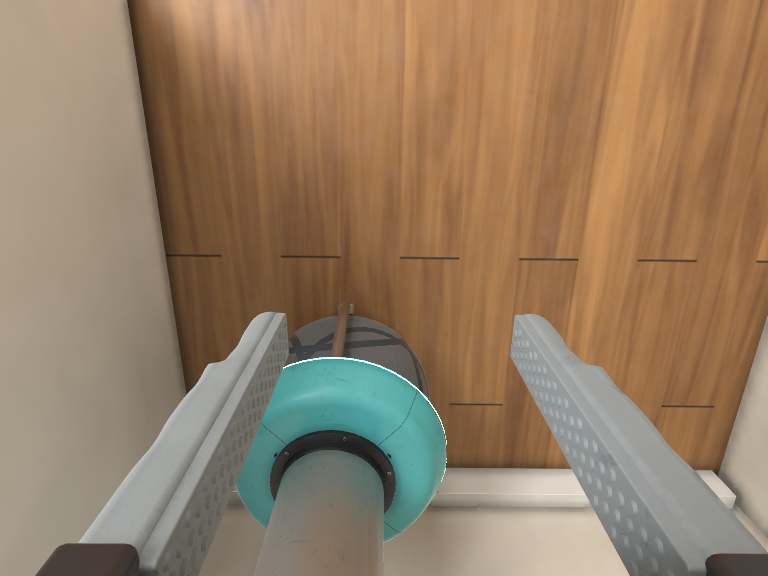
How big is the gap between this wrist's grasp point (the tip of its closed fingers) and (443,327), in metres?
0.909

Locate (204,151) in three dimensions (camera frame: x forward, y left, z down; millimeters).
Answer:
(935, 363, -276)

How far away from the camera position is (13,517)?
597mm

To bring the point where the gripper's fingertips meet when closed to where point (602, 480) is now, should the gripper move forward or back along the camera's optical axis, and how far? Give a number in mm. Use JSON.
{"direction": "back", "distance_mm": 69}

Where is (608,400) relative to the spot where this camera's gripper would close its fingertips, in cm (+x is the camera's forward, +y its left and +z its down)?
(-5.6, -4.8, 1.0)

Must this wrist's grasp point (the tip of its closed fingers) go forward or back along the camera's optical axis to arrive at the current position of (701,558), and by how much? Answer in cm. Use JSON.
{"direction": "back", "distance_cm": 9.5}

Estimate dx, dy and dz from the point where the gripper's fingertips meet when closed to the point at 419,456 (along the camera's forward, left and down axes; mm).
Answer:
(535, -48, 239)

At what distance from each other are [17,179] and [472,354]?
89.0cm

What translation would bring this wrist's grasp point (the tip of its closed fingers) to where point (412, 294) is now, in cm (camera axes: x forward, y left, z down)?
(87.0, -5.8, -0.2)

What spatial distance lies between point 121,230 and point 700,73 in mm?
1125

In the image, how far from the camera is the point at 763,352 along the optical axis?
1063 mm

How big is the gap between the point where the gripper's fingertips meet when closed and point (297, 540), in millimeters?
462

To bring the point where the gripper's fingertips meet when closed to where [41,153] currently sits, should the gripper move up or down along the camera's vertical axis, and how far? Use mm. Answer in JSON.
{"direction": "up", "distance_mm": 203}

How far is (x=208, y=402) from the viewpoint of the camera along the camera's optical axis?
0.358 ft

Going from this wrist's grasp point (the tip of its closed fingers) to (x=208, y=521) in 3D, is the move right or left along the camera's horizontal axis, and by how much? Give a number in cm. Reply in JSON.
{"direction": "left", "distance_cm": 4.0}

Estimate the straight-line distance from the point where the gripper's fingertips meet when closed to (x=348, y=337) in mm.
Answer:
671

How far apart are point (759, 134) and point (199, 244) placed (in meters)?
1.170

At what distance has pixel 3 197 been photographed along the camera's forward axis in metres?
0.576

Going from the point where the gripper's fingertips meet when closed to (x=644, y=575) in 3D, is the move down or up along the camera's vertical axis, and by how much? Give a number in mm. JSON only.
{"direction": "down", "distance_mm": 34}

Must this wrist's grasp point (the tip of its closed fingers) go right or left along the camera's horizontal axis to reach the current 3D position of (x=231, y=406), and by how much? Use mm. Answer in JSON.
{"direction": "left", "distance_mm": 42}
